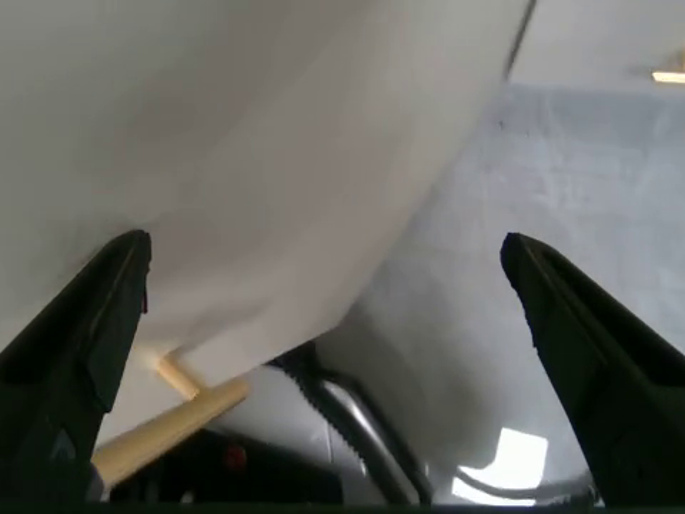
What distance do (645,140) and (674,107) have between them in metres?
0.057

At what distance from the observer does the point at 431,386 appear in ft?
2.436

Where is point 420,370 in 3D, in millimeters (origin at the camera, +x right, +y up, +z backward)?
(119, -177, -744)

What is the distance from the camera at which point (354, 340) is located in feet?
2.505

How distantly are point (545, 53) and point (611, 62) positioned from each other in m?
0.071

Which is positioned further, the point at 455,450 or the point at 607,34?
the point at 455,450

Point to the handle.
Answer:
(176, 414)

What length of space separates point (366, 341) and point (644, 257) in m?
0.409

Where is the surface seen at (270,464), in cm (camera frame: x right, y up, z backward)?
(-8.5, -24.2, -53.7)

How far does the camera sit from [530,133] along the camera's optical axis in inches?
28.16

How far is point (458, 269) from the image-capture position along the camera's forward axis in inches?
28.57

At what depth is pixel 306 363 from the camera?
1.812 ft

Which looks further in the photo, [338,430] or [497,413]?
[497,413]

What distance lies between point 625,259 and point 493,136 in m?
0.252

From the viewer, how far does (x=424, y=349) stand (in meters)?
0.739

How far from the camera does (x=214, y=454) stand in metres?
0.550

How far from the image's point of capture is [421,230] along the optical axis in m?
0.738
